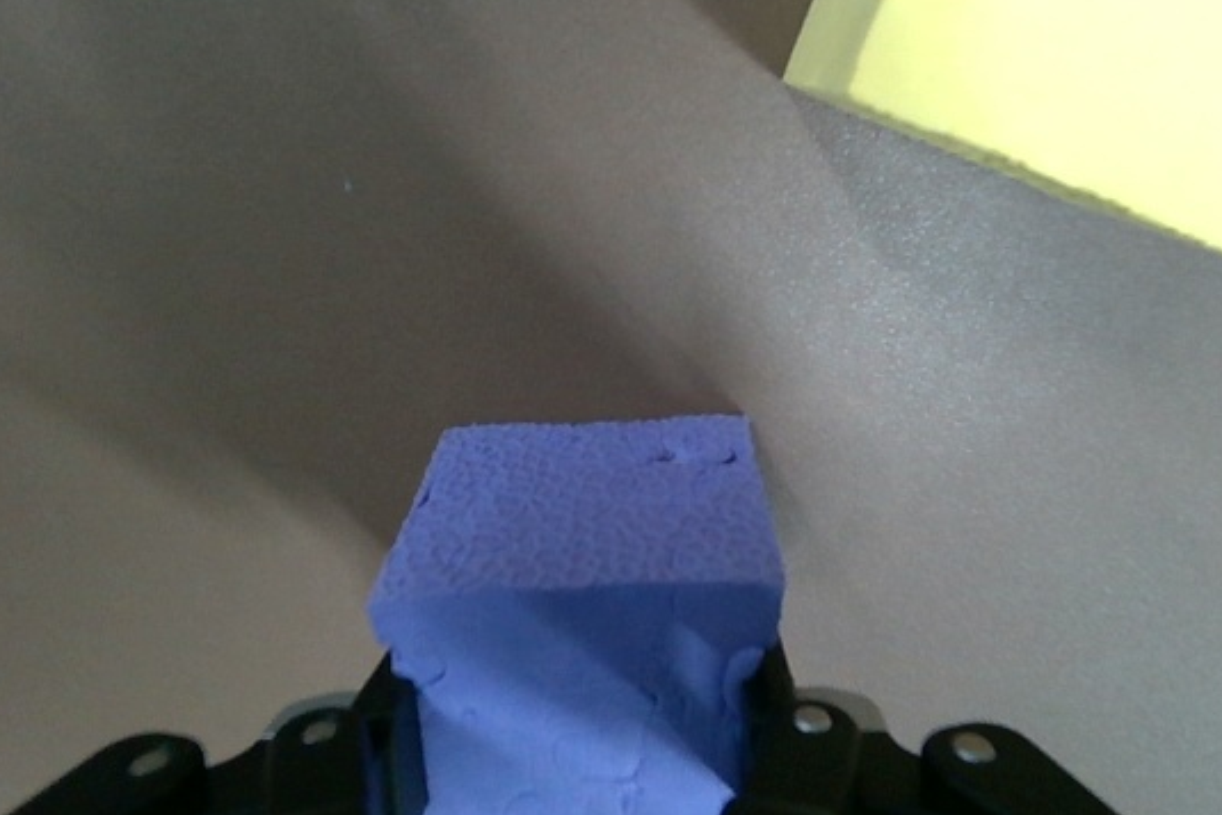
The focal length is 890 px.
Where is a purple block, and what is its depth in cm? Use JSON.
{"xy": [579, 596], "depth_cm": 12.2}
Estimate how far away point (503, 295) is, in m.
0.171
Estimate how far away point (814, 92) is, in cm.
13.1
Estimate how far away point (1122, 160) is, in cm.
10.6
